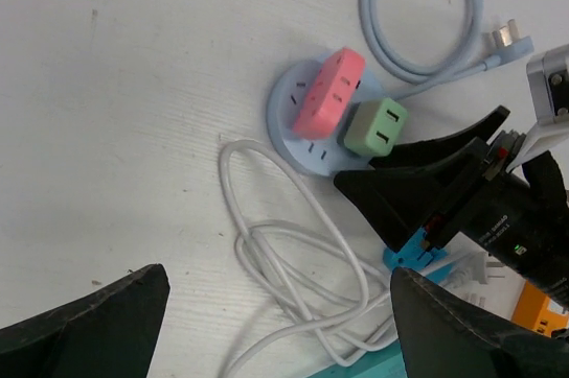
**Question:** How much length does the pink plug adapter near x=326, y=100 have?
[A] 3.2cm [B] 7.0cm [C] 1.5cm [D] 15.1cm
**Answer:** B

